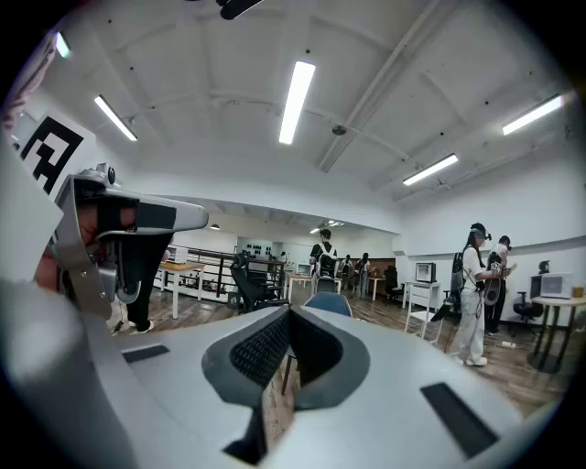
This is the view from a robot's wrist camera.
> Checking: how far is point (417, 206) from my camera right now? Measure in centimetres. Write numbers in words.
Three hundred six centimetres
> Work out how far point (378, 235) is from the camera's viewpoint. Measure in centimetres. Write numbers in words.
Four hundred fifty-seven centimetres
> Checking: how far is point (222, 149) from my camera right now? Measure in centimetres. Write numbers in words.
Two hundred sixty-three centimetres
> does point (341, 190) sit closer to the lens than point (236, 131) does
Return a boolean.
False
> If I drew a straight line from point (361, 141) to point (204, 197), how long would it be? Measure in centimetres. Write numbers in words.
Three hundred twenty-five centimetres
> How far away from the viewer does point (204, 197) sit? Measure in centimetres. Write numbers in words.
Two hundred forty-six centimetres
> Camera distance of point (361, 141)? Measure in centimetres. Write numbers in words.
Two hundred seventeen centimetres
